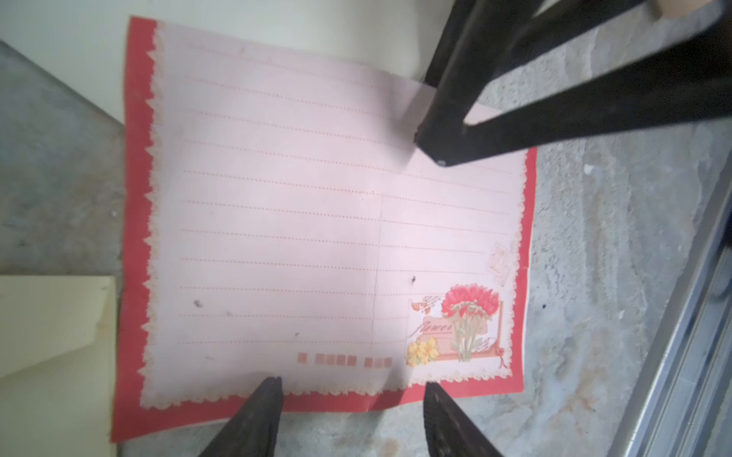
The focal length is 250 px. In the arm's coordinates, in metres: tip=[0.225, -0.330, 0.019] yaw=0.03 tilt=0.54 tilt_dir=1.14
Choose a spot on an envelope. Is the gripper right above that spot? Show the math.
Envelope: at (59, 311)
Spot straight below the gripper: (344, 376)
Error right in the image: about -0.089 m
Error up in the image: about 0.033 m
Image right, in the arm's axes = (cos(yaw), sin(yaw)) = (cos(0.03), sin(0.03)) = (1.000, 0.030)
Image up, in the arm's axes = (-sin(yaw), cos(yaw)) = (-0.030, 1.000)
Move = error right * image right + error up * image up = -0.089 * (1.000, 0.030) + 0.033 * (-0.030, 1.000) = (-0.090, 0.030) m
Goal = tip + move = (0.225, -0.330) + (-0.090, 0.030) = (0.135, -0.300) m
Distance to move = sqrt((-0.090)^2 + 0.030^2) = 0.095 m
Lined up (within 0.02 m)? 0.095 >= 0.02, so no
